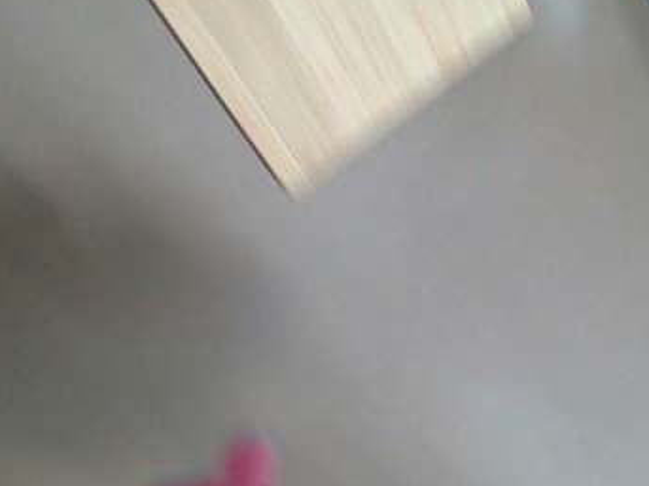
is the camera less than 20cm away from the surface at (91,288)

No.

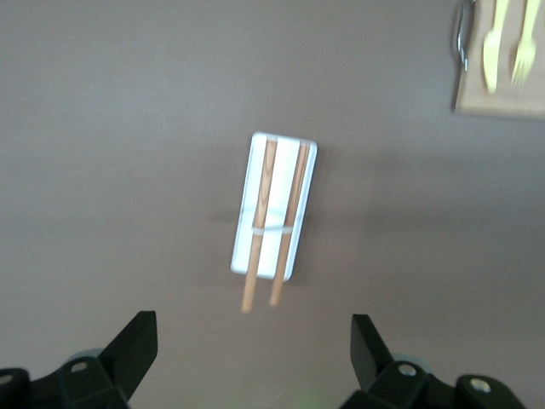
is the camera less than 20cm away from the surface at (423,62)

No.

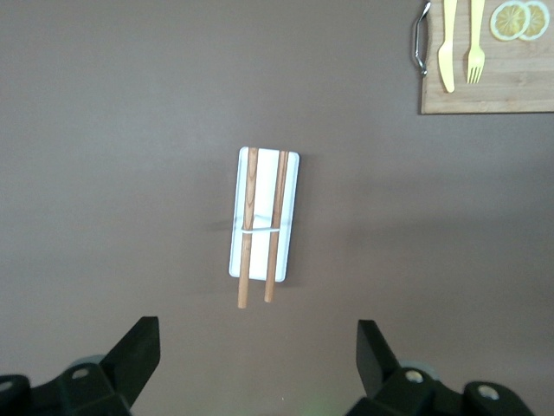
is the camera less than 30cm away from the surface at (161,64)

No.

